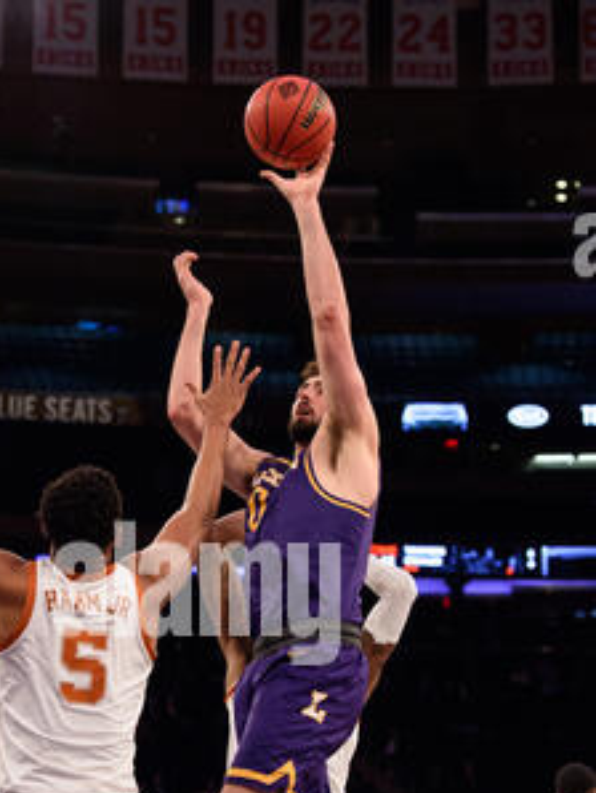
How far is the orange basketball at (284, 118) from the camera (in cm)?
533.2
